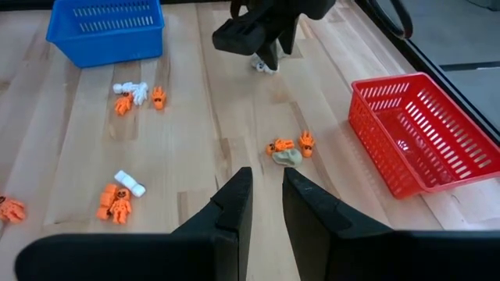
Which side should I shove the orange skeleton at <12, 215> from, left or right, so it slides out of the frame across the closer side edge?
right
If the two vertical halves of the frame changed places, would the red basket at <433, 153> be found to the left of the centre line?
yes
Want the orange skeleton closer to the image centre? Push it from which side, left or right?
left
